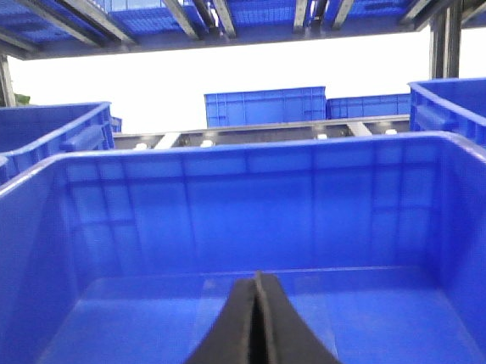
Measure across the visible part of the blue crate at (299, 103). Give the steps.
True size ≈ 38.2 cm
Edges: (206, 111), (325, 103)
Size in the image = √((325 - 206)² + (111 - 103)²) = 119 px
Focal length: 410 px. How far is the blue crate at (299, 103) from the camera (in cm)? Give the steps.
Distance = focal length × true size / size in the image = 410 × 38.2 / 119 = 131.6 cm
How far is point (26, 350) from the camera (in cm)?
36.7
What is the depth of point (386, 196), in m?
0.439
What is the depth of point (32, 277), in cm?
38.2
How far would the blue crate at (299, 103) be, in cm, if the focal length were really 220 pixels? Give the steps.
Distance = focal length × true size / size in the image = 220 × 38.2 / 119 = 70.6 cm
